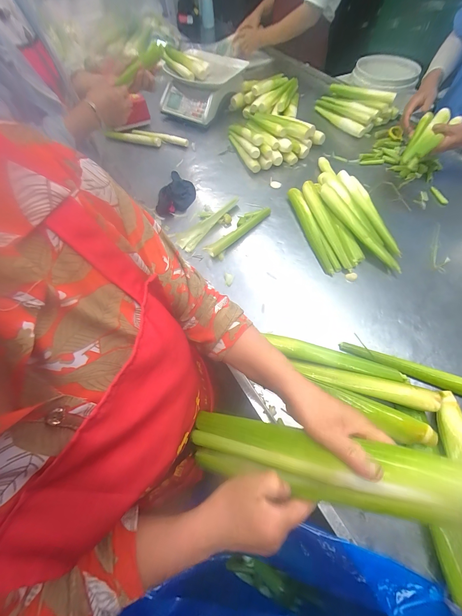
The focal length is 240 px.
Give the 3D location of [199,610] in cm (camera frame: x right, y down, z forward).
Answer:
(-4.8, 45.3, 36.0)

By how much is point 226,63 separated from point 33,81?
29.48 inches

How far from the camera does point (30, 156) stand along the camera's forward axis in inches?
6.05

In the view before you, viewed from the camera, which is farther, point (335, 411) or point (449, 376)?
point (449, 376)

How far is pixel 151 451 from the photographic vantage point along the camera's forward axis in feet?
0.80

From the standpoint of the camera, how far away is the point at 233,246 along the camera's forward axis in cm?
66.3

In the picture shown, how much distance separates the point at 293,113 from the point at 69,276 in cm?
108.2

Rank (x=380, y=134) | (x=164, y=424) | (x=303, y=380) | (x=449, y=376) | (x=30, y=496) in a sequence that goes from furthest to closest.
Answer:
(x=380, y=134) > (x=449, y=376) > (x=303, y=380) > (x=164, y=424) > (x=30, y=496)

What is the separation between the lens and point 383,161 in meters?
0.81

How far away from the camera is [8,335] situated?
142 millimetres

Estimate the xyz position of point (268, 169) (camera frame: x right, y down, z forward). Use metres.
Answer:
(0.128, -0.471, 0.817)

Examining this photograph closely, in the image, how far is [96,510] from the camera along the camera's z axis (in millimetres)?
204

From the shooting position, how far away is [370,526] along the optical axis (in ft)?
1.26

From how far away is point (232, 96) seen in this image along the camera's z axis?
91.0 cm

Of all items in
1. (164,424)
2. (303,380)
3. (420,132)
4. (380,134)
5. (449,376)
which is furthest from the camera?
(380,134)

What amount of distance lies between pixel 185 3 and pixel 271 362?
5.887 ft

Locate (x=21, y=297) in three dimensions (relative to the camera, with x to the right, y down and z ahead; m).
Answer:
(-0.130, -0.006, 0.149)

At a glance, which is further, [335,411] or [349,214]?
[349,214]

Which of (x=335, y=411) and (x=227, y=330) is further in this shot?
(x=227, y=330)

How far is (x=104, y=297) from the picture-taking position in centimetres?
19.5

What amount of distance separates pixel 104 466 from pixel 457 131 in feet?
3.42

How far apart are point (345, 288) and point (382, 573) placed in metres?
0.51

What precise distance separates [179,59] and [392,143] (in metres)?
0.82
